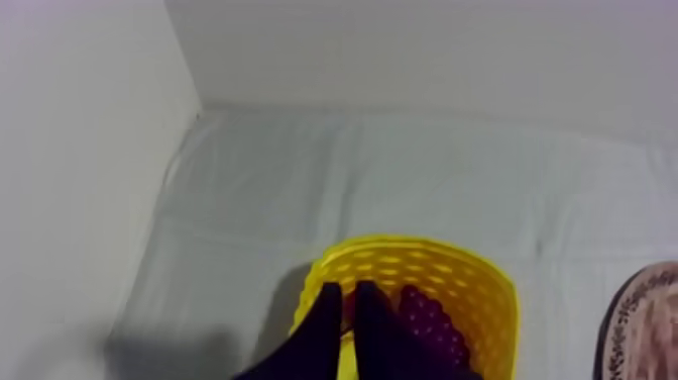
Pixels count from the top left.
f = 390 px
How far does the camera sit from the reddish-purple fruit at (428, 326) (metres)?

0.354

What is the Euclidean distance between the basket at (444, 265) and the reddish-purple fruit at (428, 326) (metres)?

0.062

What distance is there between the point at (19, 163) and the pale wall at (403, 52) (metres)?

0.452

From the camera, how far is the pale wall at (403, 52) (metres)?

0.478

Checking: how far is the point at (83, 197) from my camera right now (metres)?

0.350

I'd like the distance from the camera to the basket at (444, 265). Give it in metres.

0.353

